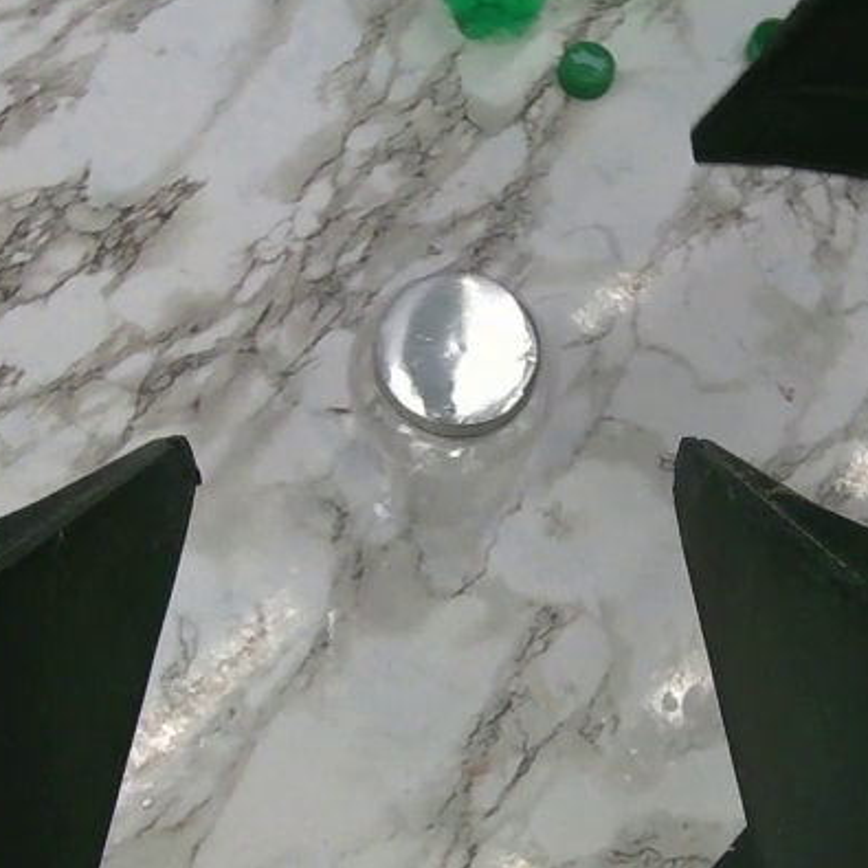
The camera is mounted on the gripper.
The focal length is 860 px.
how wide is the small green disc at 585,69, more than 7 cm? no
